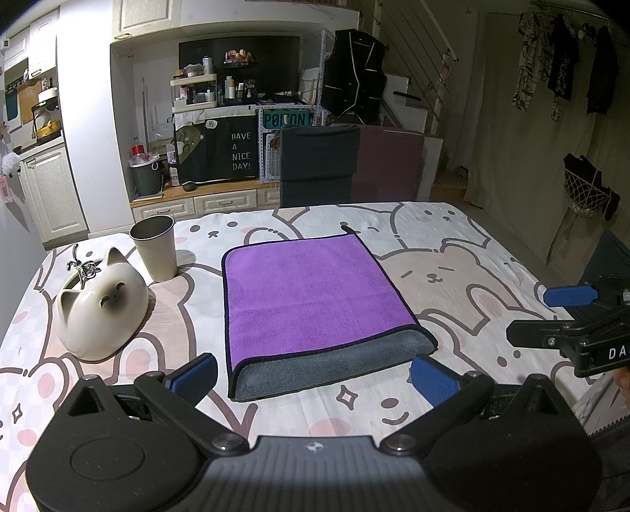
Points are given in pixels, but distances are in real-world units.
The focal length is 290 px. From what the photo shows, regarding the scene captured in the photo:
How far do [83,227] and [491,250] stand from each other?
264.4 centimetres

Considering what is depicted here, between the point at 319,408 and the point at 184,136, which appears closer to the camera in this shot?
the point at 319,408

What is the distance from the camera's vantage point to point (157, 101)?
1.787 metres

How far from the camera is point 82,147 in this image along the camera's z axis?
4.638 feet

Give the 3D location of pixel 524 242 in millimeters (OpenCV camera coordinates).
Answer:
(2015, -438, 2266)

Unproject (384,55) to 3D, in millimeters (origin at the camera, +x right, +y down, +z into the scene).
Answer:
(506, -1671, 1577)

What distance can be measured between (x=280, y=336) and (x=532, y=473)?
1.287ft

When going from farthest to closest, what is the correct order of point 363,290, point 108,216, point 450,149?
point 450,149, point 108,216, point 363,290

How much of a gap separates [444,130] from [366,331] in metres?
2.941

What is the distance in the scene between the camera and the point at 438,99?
1.955 metres

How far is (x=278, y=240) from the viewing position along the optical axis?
2.018 feet

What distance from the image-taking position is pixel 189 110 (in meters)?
1.659

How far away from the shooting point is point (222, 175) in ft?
6.737

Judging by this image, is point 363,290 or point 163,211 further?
point 163,211

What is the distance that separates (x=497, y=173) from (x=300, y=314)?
116.36 inches

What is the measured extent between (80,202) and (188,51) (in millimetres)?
1430

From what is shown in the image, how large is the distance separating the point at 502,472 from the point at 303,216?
2.283ft

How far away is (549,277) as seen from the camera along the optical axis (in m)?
1.917

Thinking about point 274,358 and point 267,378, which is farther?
point 274,358

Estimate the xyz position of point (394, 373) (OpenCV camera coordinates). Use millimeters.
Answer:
(112, 118, 387)

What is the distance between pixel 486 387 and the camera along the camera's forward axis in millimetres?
83

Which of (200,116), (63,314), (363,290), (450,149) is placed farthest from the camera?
(450,149)

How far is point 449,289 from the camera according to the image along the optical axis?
1.741 feet
